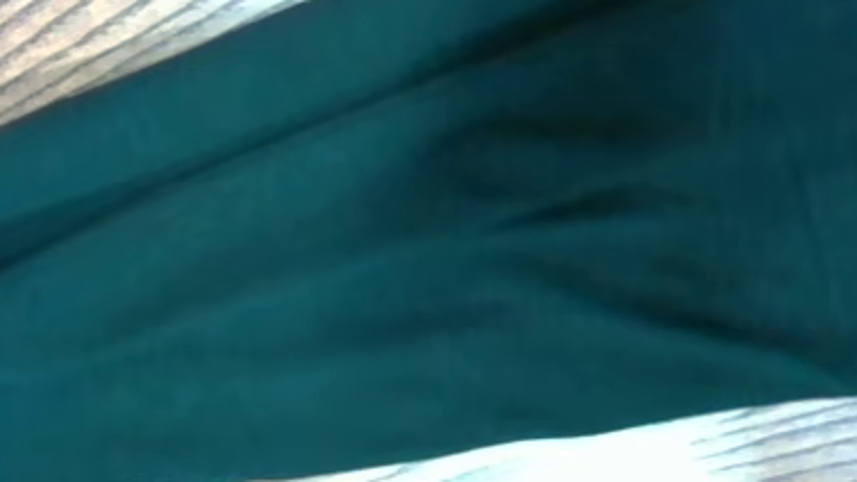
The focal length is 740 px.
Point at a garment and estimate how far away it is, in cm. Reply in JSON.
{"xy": [514, 201], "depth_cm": 26.9}
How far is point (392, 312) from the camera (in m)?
0.30
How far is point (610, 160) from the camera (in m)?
0.26
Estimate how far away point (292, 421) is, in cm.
33.2
